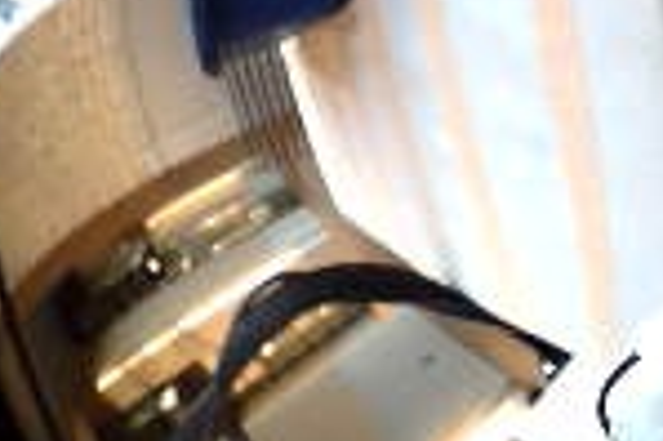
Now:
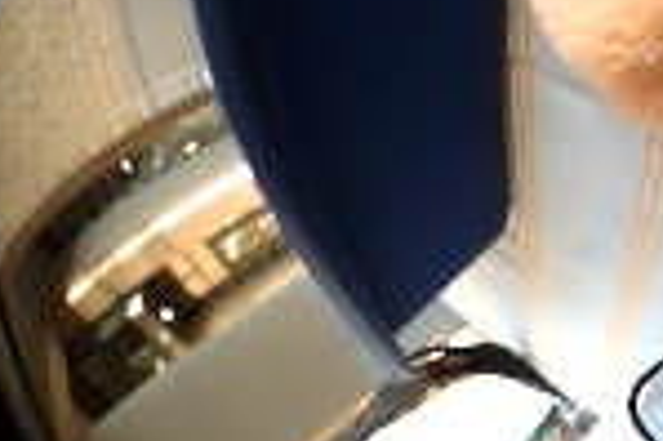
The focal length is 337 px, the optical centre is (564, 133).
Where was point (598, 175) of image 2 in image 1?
out of view
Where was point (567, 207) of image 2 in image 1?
out of view
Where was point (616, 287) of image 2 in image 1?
out of view
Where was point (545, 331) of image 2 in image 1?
[425, 176]
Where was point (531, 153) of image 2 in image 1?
out of view
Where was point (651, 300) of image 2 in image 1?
out of view
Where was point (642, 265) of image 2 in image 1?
out of view
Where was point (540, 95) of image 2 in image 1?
out of view
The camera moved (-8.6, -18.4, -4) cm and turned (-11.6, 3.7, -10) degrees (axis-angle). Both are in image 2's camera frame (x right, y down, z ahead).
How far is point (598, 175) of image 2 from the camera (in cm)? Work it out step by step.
Same point in image 1: out of view, so can't triangulate
Depth ≈ 13.0 cm
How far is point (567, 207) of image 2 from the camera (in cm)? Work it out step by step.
Same point in image 1: out of view, so can't triangulate
Depth ≈ 15.1 cm
